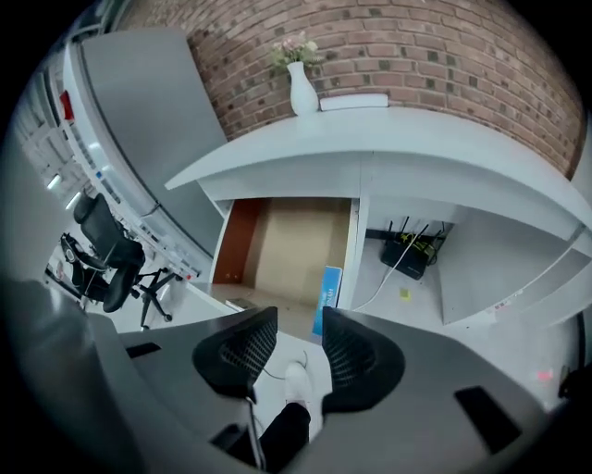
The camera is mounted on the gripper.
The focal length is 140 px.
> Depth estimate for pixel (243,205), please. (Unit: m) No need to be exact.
I'd estimate 0.37 metres.
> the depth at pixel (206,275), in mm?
Pixel (206,275) sits about 1024 millimetres away.
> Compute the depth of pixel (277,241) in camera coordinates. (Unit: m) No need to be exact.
Maybe 0.38 metres.
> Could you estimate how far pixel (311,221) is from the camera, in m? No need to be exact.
Pixel (311,221) sits about 0.37 metres away.
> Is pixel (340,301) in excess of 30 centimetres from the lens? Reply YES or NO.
NO
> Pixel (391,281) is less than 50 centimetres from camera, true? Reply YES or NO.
NO
